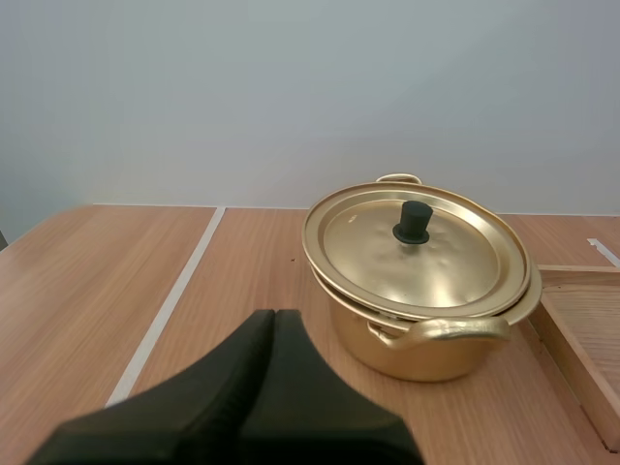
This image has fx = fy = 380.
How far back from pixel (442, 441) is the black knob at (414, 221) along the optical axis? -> 41 mm.
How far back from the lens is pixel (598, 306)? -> 322 mm.
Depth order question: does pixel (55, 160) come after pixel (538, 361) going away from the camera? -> Yes.
